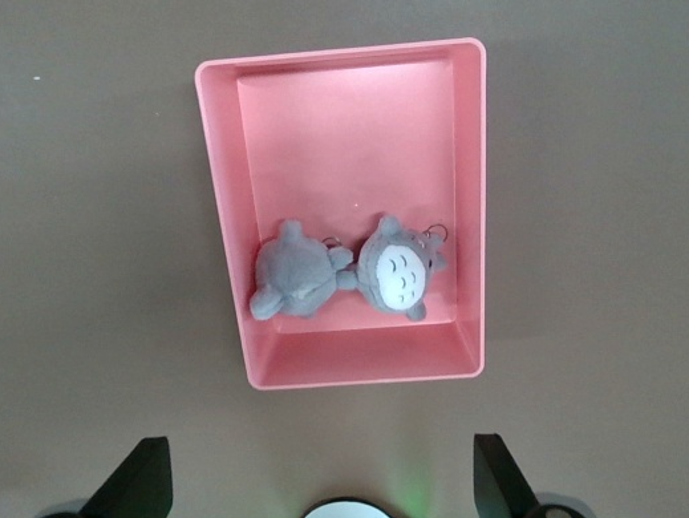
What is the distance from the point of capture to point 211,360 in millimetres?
636

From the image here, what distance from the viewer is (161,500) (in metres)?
0.144

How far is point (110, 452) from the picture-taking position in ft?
2.273

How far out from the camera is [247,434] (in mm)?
675

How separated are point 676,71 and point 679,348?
32.4 centimetres

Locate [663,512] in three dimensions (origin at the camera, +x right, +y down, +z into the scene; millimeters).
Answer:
(444, 353, 700)

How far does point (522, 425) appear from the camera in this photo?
0.655 m

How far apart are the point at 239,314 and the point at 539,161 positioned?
1.140ft

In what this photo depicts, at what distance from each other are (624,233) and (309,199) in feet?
1.148

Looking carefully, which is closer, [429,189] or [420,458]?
[429,189]

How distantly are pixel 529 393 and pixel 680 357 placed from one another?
18.7cm

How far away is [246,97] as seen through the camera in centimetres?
52.6

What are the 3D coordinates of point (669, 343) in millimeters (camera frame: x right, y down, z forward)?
(392, 102, 606)

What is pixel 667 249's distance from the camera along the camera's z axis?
0.564 m

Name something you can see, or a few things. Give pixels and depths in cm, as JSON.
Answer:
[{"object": "white-bellied toy", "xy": [400, 270], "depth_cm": 51.1}, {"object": "grey toy", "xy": [294, 272], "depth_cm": 52.3}]

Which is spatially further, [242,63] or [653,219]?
[653,219]

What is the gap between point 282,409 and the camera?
0.659m

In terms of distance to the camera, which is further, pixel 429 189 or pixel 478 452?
pixel 429 189
